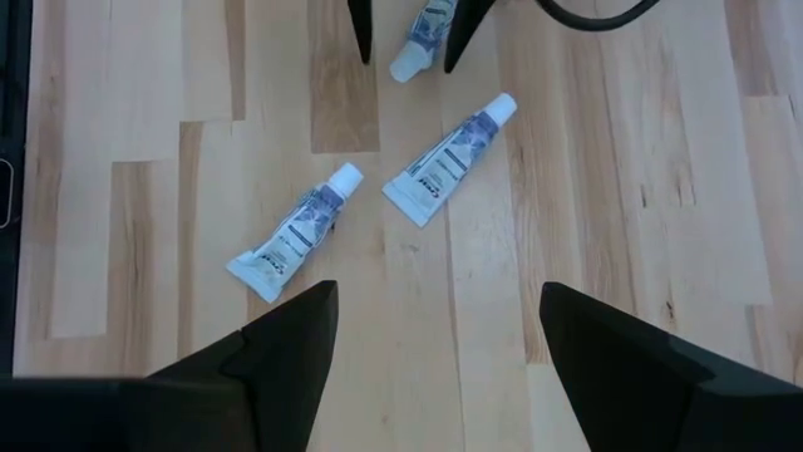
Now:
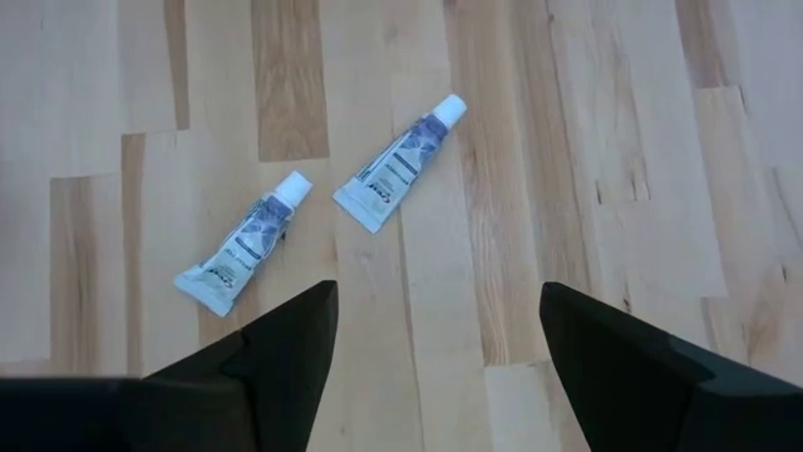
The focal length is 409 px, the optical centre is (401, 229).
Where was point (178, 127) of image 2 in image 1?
[234, 118]
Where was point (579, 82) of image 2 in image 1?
[626, 86]
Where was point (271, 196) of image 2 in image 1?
[325, 186]
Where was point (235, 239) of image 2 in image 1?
[288, 226]
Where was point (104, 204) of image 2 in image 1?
[161, 188]
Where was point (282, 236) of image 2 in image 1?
[332, 226]
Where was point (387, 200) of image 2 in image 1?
[435, 194]
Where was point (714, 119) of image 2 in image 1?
[762, 127]
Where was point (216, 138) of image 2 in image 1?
[271, 128]
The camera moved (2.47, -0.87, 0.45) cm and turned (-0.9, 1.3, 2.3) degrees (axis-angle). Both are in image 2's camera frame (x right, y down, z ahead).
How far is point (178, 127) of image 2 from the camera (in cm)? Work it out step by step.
Same point in image 1: (234, 118)
Lens distortion: small
Without the rotation = (234, 118) rotated by (0.9, -1.3, -2.3) degrees = (218, 117)
Parallax in x = 218 − 178 = 40 px
Pixels from centre = 218 − 401 = -183 px
Depth = (focal length × move right − pixels from centre × move ahead) ÷ parallax = (409 × 2.47 − (-183) × 0.45) ÷ 40 = (1010.23 − (-82.35)) ÷ 40 = 1092.58 ÷ 40 = 27.3 cm
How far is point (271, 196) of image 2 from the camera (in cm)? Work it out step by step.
Same point in image 1: (325, 186)
Lens distortion: small
Without the rotation = (325, 186) rotated by (0.9, -1.3, -2.3) degrees = (313, 183)
Parallax in x = 313 − 271 = 42 px
Pixels from centre = 313 − 401 = -88 px
Depth = (focal length × move right − pixels from centre × move ahead) ÷ parallax = (409 × 2.47 − (-88) × 0.45) ÷ 42 = (1010.23 − (-39.6)) ÷ 42 = 1049.83 ÷ 42 = 25.0 cm
